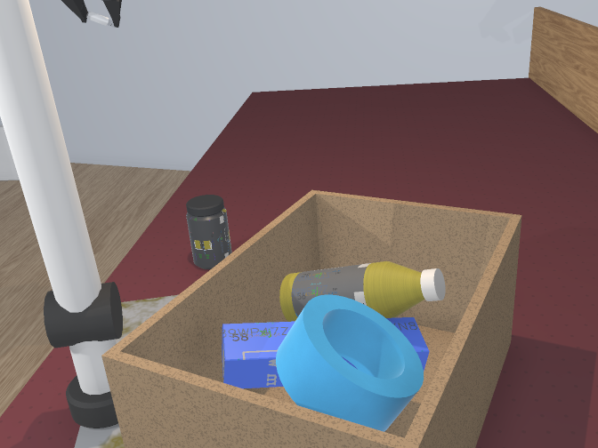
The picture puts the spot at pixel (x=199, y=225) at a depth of 93.6 cm.
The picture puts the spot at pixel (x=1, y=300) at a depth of 216.5 cm.
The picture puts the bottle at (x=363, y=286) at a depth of 57.9 cm.
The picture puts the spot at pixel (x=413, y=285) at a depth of 56.6 cm.
